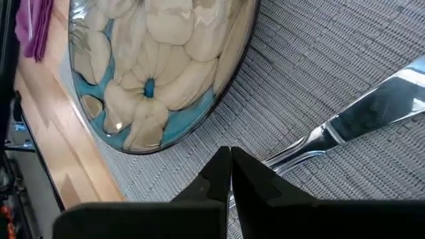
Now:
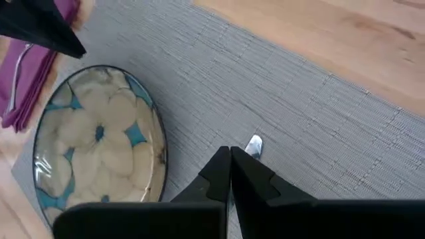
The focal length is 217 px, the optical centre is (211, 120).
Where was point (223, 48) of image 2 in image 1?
out of view
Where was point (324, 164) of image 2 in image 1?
out of view
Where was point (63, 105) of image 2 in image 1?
out of view
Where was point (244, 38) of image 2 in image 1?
out of view
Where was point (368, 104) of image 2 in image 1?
out of view
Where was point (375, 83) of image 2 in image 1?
out of view
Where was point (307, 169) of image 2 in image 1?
out of view
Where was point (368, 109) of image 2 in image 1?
out of view
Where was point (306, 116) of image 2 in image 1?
out of view
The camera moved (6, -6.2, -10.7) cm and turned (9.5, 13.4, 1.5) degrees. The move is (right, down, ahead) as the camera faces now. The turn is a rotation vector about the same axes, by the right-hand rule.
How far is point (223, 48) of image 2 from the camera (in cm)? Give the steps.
Match in image 1: out of view, so can't triangulate
Estimated depth ≈ 22.6 cm
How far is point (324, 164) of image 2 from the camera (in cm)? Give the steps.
Match in image 1: out of view, so can't triangulate
Estimated depth ≈ 17.7 cm
